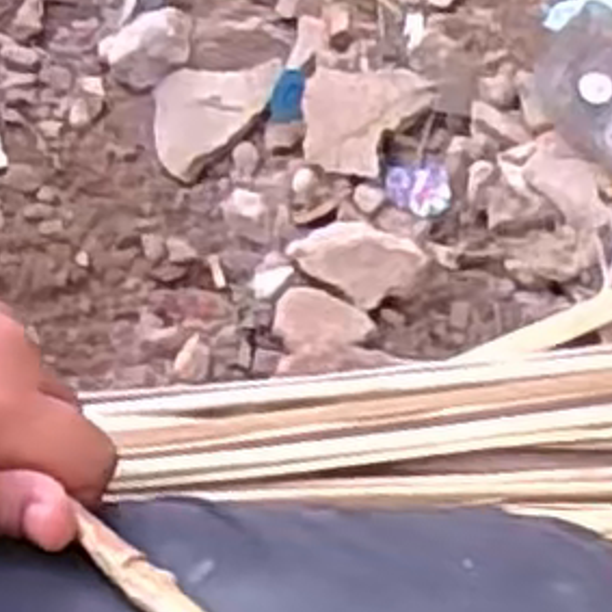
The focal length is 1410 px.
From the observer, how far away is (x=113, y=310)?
3.305 ft

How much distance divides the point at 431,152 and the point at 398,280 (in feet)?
0.36

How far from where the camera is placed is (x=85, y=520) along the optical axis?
43.8 cm

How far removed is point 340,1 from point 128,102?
0.19m

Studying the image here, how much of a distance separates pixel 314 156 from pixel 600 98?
212 millimetres

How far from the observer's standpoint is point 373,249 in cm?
98.2

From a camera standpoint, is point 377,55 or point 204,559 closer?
point 204,559

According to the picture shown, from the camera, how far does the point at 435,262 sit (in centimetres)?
100.4

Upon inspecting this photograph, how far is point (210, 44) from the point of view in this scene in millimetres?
1159

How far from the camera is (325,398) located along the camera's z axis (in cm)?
87.9

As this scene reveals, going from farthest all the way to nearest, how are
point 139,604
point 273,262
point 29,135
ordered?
point 29,135 > point 273,262 > point 139,604

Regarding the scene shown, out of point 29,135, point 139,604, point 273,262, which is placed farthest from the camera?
point 29,135

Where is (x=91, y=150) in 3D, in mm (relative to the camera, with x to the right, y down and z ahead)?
(-168, -122, 1097)

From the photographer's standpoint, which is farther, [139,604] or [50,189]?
[50,189]

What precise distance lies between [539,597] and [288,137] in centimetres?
68.4

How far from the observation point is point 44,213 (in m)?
1.05

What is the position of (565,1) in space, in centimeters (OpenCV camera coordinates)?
(19.9, -23.4, 107.8)

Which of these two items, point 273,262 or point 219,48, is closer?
point 273,262

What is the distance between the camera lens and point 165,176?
1069mm

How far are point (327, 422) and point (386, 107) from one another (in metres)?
0.28

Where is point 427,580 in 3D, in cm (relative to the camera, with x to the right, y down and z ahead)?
(3.6, 8.2, 41.9)

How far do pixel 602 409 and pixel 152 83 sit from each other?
1.519 ft

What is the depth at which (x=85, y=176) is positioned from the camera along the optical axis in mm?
1084
